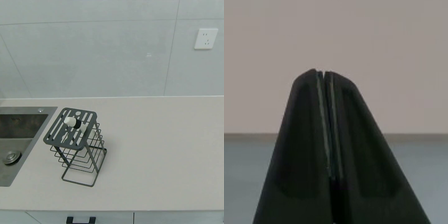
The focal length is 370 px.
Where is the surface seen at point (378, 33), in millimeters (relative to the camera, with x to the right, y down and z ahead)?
(51, -97, 464)

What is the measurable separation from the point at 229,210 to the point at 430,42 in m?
0.360

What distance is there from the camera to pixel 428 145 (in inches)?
15.11

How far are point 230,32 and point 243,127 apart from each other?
0.478ft

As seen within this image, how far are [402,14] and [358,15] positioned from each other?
2.31 inches

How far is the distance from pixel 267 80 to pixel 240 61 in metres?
0.042

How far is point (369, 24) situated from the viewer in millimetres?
474

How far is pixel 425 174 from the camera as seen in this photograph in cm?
42.3

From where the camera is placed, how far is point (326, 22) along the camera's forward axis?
0.470 m

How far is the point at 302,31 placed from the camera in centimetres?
45.5

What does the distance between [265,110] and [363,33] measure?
168 millimetres

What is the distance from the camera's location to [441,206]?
19.28 inches

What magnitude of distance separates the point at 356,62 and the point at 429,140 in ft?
0.389

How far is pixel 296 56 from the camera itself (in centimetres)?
42.7

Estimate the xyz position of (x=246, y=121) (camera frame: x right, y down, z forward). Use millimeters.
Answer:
(-90, 9, 363)

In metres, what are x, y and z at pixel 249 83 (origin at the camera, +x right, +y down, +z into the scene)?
(-0.094, -0.031, 0.394)

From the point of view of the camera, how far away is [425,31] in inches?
18.59

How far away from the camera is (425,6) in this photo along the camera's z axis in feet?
1.660
